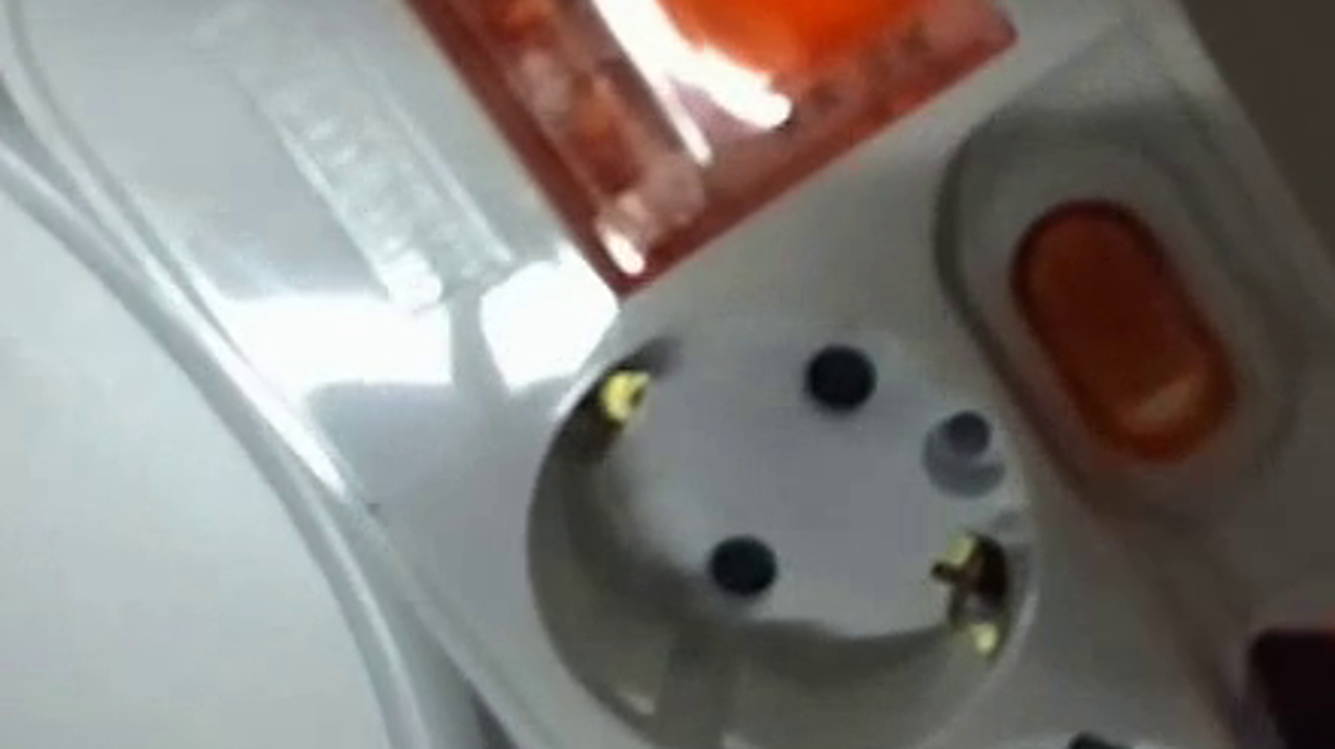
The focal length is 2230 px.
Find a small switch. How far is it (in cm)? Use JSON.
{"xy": [1121, 329], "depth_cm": 16.8}
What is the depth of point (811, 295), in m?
0.166
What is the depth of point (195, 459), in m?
0.209
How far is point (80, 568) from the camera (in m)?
0.212
